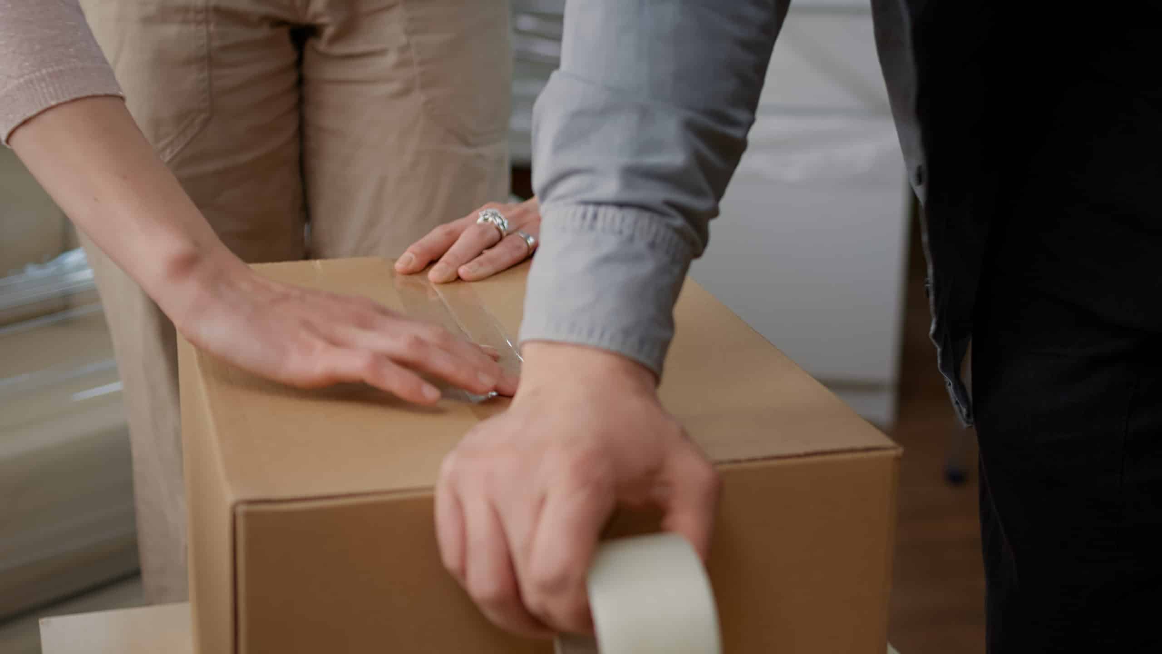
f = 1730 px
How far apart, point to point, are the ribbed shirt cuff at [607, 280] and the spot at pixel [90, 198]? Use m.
0.477

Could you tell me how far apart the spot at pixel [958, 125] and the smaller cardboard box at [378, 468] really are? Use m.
0.437

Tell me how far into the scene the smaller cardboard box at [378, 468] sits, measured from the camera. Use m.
0.992

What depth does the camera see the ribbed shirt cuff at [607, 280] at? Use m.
0.950

